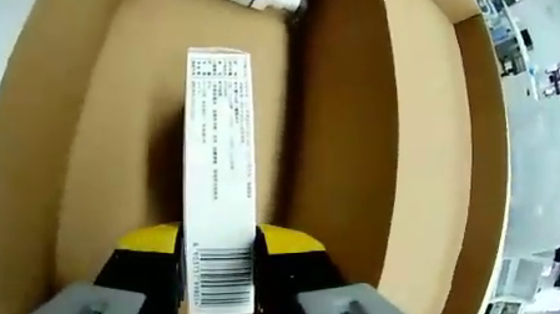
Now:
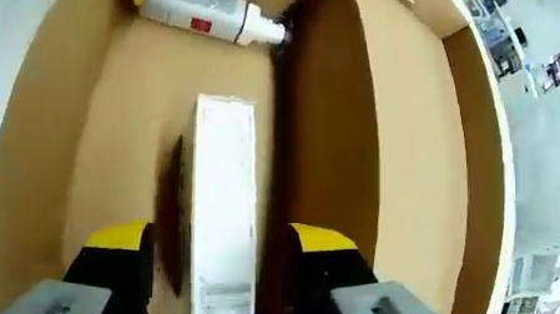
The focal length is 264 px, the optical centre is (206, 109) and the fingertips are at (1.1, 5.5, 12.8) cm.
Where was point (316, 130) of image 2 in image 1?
[330, 99]
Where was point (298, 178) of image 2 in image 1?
[309, 149]
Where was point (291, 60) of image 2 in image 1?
[305, 30]
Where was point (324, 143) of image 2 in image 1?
[340, 113]
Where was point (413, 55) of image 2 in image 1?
[427, 37]
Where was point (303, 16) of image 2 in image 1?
out of view
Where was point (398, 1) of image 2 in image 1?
out of view
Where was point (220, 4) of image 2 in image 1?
out of view
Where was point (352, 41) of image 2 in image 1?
[371, 12]
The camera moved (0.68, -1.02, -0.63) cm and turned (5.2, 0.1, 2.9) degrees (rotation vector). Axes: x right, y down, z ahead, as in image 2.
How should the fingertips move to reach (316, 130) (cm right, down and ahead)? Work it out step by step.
Same point in image 1: (330, 99)
Lens distortion: too large to triangulate
Depth by eye ~ 15.9 cm
Right of the camera ~ 7.1 cm
Down from the camera ~ 1.4 cm
From the fingertips = (right, down, depth) - fingertips = (7.1, 1.4, 15.9) - (1.1, 5.5, 12.8) = (6.0, -4.1, 3.1) cm
If I closed now, would that point be between the fingertips? no
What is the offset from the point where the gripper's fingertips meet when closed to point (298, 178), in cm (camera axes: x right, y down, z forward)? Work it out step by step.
Same point in image 1: (309, 149)
Lens distortion: small
Corrected for the turn = (309, 149) rotated by (-5.2, -0.1, -2.9) degrees = (313, 168)
Disparity in x = 313 - 298 = 15 px
Pixels from centre = 313 - 206 = 107 px
Depth = (focal length * move right - pixels from centre * move ahead) / disparity = (264 * 0.68 - 107 * (-0.63)) / 15 = (179.52 - (-67.41)) / 15 = 246.93 / 15 = 16.5 cm
Right of the camera ~ 6.2 cm
Down from the camera ~ 4.7 cm
From the fingertips = (right, down, depth) - fingertips = (6.2, 4.7, 16.5) - (1.1, 5.5, 12.8) = (5.1, -0.8, 3.7) cm
If I closed now, would that point be between the fingertips? no
